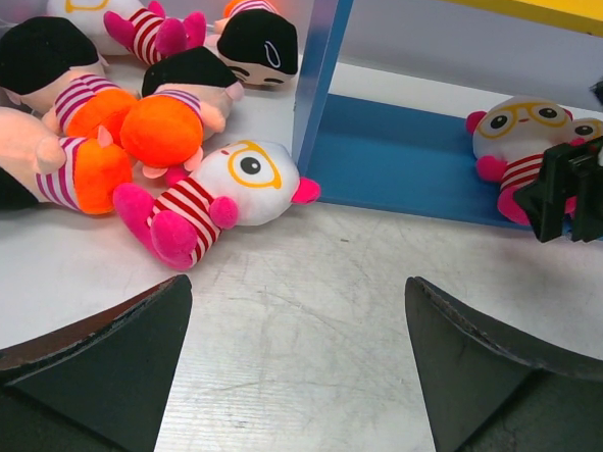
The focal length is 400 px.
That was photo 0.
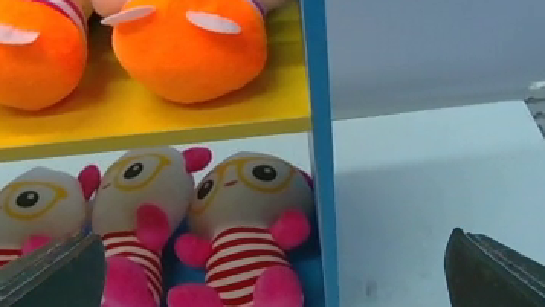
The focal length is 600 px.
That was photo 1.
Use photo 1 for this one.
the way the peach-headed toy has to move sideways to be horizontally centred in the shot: right.
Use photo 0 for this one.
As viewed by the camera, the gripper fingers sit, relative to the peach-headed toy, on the right.
